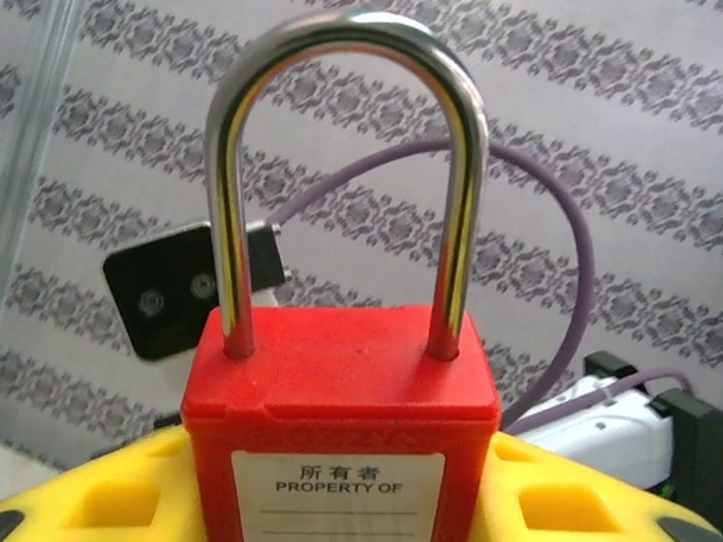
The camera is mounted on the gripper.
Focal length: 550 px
[INFO] depth reading for pixel <41, 41> (millimeters): 714
[INFO] viewer distance to pixel <240, 244> (millimeters): 66
[INFO] depth at pixel <633, 439> (millimeters): 340
[INFO] pixel <220, 152> z-depth (millimeters): 59
[INFO] Distance (pixel <240, 244>, pixel <715, 372>) (millimeters): 801
[INFO] pixel <28, 369> observed depth (millimeters): 796
[INFO] lens-to-pixel <524, 408> distance (millimeters): 353
[INFO] distance from camera to pixel <715, 372> (millimeters): 709
